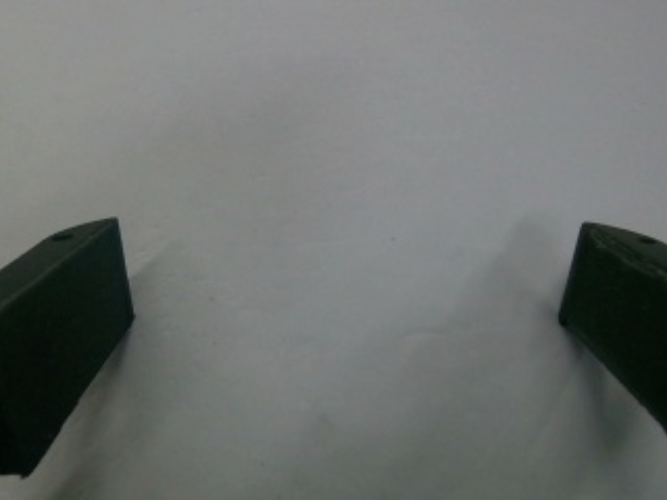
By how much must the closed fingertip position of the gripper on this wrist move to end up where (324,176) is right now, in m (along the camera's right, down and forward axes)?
(-0.008, -0.020, 0.000)

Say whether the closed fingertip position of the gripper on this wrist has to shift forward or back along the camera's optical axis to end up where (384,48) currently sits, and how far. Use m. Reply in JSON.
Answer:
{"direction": "forward", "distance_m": 0.019}

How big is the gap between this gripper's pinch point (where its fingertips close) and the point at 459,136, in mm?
43

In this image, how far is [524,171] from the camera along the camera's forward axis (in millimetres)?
116

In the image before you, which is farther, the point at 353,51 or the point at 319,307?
the point at 353,51

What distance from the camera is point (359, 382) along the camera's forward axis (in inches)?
3.62

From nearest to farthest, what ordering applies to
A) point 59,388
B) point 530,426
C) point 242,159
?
point 59,388
point 530,426
point 242,159

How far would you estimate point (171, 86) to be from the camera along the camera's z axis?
4.77 inches

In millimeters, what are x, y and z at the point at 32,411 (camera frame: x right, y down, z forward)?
(-41, 22, 60)

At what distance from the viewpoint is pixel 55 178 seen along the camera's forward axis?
108mm

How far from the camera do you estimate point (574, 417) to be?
3.60 inches

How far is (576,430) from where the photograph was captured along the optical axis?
9.0 cm

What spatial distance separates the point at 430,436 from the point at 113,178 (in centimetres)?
9.3

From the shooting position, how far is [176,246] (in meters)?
0.102

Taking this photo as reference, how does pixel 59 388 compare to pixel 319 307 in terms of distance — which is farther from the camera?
pixel 319 307

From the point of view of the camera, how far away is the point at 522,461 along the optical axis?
3.44 inches

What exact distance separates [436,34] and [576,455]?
0.377ft

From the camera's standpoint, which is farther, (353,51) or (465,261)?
(353,51)

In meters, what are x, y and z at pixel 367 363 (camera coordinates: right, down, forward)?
(0.007, 0.023, 0.094)

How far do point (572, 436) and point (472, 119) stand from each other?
0.259 ft

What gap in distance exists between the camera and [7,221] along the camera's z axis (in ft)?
0.336

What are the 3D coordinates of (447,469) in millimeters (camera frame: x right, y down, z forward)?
(21, 42, 86)

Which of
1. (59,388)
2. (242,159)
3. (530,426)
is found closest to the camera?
(59,388)

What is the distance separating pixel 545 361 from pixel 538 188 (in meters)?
0.043

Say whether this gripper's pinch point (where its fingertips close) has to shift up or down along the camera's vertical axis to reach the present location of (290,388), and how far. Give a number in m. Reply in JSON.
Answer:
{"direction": "down", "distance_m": 0.026}
